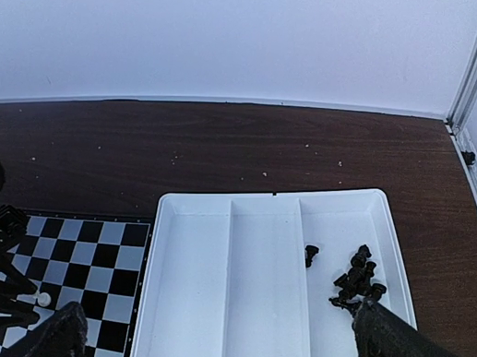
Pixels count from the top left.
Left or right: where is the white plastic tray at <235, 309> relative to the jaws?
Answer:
right
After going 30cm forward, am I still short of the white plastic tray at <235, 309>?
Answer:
no
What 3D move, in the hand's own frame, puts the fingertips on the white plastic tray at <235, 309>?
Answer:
right: 1.8cm / down: 18.1cm / forward: 15.1cm
